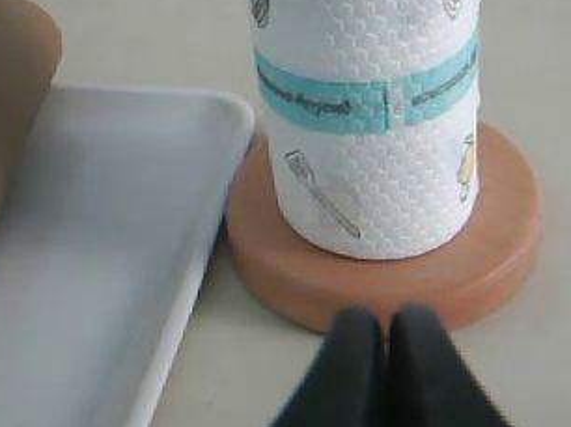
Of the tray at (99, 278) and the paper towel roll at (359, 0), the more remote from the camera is the tray.
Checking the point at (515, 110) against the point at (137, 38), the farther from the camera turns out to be the point at (137, 38).
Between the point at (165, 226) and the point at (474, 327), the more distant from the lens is the point at (165, 226).
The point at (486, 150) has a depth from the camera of 38 cm.
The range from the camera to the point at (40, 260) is 39 cm.
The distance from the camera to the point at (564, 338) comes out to 33 cm.
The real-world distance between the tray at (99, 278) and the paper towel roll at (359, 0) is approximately 18 cm.
